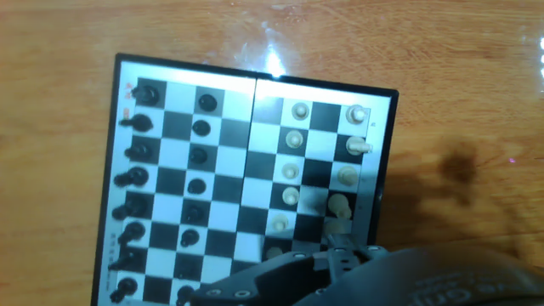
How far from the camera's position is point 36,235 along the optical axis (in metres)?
0.322

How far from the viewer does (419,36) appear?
0.998 feet

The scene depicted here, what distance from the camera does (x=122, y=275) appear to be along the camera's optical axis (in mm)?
309

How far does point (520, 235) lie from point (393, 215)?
10.4 centimetres

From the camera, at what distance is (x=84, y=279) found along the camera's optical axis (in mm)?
325

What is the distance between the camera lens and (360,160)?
29.8 centimetres

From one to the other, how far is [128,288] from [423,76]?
0.290 m

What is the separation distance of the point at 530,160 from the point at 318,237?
0.597 feet

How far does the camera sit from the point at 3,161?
0.318 meters

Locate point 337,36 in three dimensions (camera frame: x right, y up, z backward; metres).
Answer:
(0.048, 0.093, -0.305)

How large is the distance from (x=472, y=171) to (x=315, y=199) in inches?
5.09

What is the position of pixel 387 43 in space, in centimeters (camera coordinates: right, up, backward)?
(8.7, 8.8, -30.5)

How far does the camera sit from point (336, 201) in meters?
0.298

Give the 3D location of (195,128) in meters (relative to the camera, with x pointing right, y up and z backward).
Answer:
(-0.062, 0.020, -0.294)

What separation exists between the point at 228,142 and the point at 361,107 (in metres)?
0.105

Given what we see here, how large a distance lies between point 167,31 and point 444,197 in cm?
26.0

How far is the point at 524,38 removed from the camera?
0.303 metres

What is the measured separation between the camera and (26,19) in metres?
0.307
